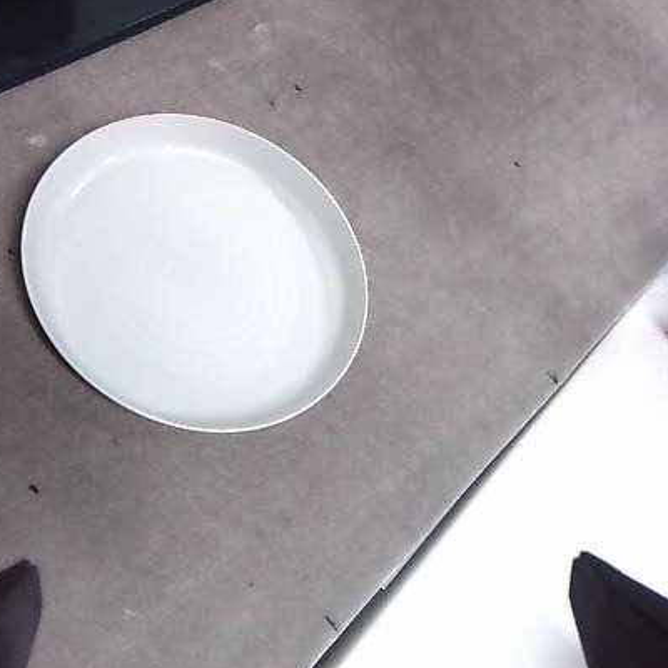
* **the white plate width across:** 0.188 meters.
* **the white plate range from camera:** 0.415 meters.
